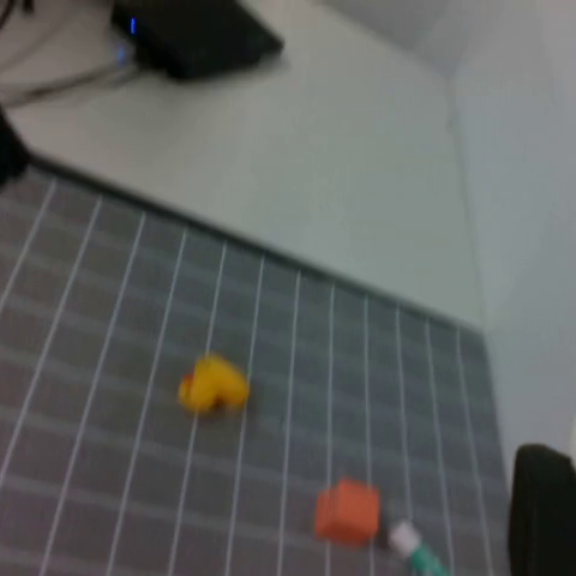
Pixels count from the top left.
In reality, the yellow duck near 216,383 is 4 cm wide.
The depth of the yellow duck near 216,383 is 58 cm.
